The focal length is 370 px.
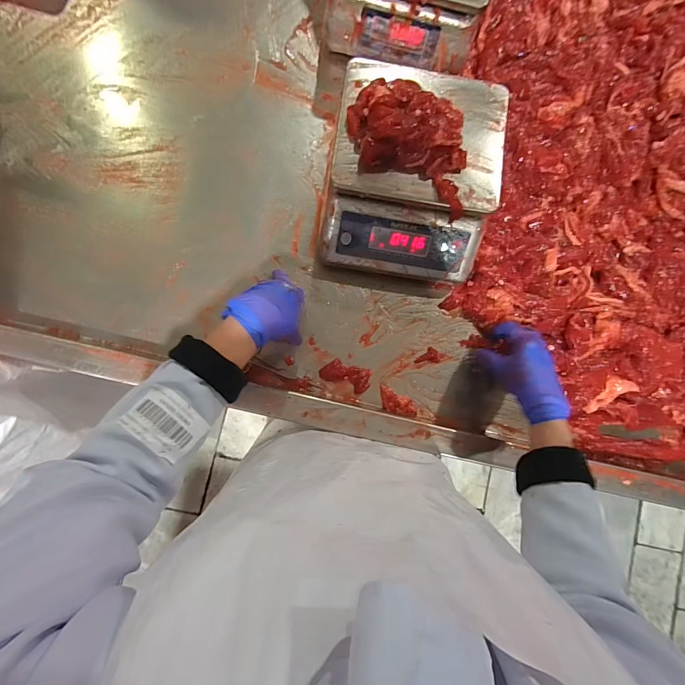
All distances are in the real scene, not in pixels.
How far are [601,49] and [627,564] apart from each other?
1.62 metres

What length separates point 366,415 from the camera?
1.658ft

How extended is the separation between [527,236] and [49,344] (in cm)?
69.0

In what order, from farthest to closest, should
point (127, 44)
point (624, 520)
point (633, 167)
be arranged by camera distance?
point (624, 520) > point (127, 44) > point (633, 167)

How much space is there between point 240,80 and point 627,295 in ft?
2.24

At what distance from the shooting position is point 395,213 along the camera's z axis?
0.50 metres

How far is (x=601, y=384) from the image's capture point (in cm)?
54.3

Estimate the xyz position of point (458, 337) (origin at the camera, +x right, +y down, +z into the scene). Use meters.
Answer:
(0.180, -0.007, 0.569)

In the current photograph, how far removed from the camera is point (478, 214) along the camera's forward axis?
1.625ft

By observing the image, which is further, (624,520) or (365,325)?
(624,520)

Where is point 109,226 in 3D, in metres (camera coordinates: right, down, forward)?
(-0.347, -0.173, 0.545)

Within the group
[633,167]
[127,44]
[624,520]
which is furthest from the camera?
[624,520]

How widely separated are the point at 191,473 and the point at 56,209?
3.199 feet

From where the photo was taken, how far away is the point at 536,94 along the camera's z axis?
551 millimetres

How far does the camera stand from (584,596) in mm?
324

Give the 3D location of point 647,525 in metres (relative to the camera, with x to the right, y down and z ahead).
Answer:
(1.141, 0.687, 1.370)

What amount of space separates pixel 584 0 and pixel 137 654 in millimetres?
880

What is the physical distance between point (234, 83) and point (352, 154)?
28.1cm

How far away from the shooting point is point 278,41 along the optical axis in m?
0.60

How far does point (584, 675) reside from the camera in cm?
16.0

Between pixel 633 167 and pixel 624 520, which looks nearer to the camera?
pixel 633 167

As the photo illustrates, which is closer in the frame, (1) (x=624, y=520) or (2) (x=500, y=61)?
(2) (x=500, y=61)

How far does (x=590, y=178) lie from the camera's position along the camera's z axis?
53.4 centimetres
